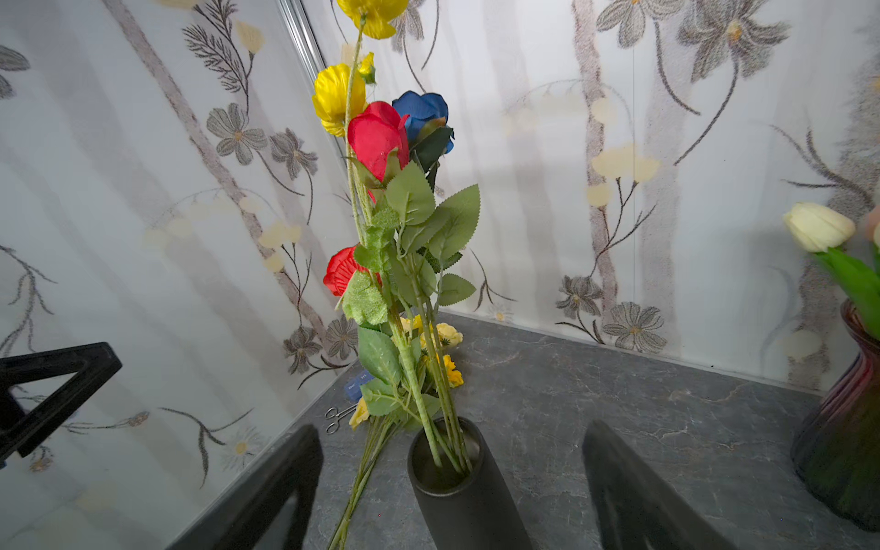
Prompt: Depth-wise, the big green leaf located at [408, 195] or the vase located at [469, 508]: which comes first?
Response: the big green leaf

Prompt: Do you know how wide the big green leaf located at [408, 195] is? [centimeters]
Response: about 3.1 cm

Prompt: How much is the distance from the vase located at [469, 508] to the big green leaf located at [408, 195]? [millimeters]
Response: about 239 mm

